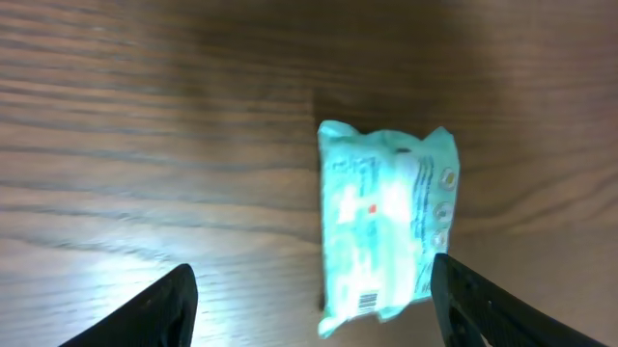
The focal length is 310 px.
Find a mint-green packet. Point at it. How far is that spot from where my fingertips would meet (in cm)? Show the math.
Where the fingertips would meet: at (305, 287), depth ≈ 9.5 cm
Mint-green packet: at (389, 170), depth ≈ 16.6 cm
Forward = object depth − fingertip depth = 16.6 − 9.5 = 7.1 cm
Right of the fingertips ≈ 4.4 cm
Down from the fingertips ≈ -3.6 cm
Straight-line distance = √(forward² + right² + down²) = √(7.1² + 4.4² + (-3.6)²) = 9.1 cm
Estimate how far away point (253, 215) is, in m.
0.18
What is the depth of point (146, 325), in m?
0.07
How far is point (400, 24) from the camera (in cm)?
19.1
